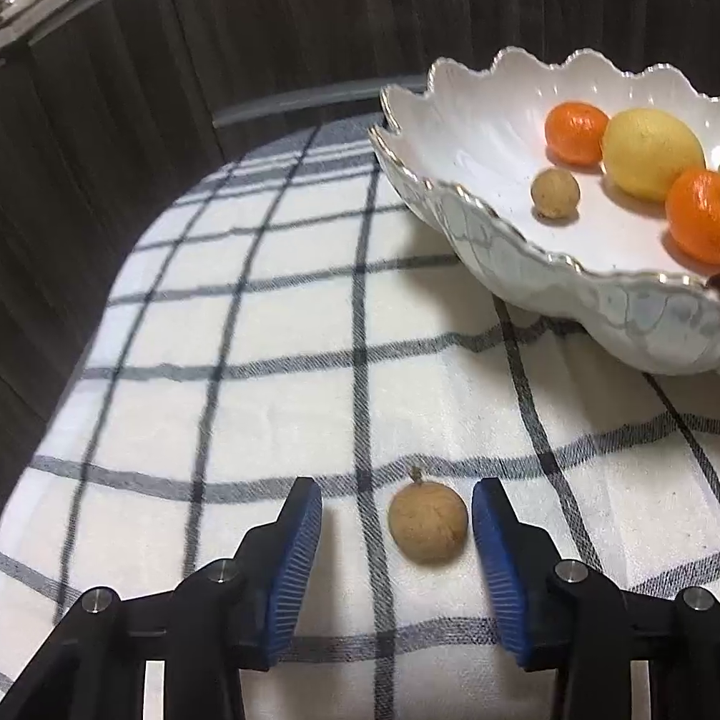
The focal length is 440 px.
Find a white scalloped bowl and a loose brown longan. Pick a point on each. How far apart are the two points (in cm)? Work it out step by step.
White scalloped bowl: at (473, 127), depth: about 22.8 cm
Loose brown longan: at (427, 525), depth: about 11.1 cm
Difference in the image plane: about 19.1 cm
Depth difference = 22.8 - 11.1 = 11.7 cm
Straight-line distance = sqrt(difference in the image plane^2 + depth difference^2) = sqrt(19.1^2 + 11.7^2) = 22.4 cm
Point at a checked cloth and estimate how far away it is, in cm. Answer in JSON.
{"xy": [273, 334], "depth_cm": 18.5}
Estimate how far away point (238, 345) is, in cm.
18.4
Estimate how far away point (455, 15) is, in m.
0.510
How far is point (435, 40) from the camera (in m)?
0.549
